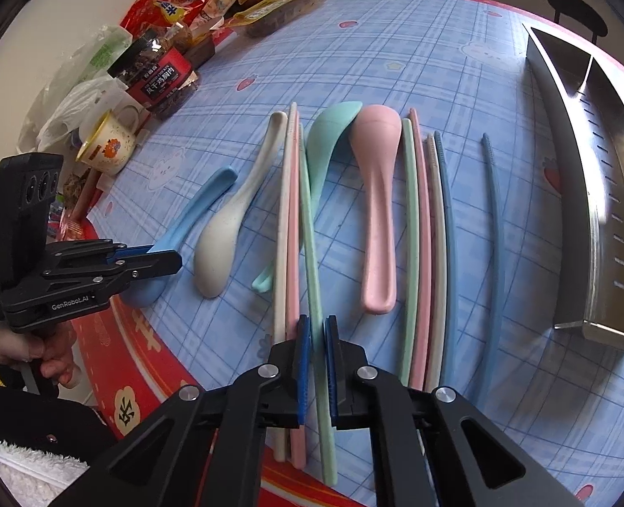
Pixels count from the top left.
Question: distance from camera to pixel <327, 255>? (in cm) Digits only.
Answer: 14.7

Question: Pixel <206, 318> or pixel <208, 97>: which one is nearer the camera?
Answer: pixel <206, 318>

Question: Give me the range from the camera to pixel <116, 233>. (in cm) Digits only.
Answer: 26.3

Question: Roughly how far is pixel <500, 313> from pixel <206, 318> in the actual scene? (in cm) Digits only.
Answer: 18.2

